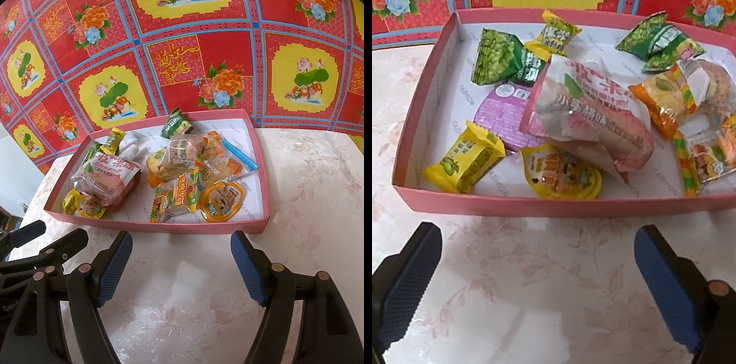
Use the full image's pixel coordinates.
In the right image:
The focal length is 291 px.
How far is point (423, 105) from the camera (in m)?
0.179
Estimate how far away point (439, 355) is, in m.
0.114
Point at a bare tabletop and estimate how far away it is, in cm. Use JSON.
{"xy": [528, 299], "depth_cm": 13.5}
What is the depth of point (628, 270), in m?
0.143
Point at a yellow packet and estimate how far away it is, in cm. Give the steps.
Location: (465, 164)
Edges: (450, 148), (483, 176)
Apparent span = sqrt((483 - 450)^2 + (176 - 148)^2) = 43 px
Real span: about 2.5 cm
Depth = focal length * real span / apparent span = 291 * 2.5 / 43 = 16.9 cm
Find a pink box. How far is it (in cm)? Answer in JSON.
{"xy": [595, 204], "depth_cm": 13.7}
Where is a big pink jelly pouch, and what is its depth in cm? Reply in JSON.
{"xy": [585, 119], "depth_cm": 14.1}
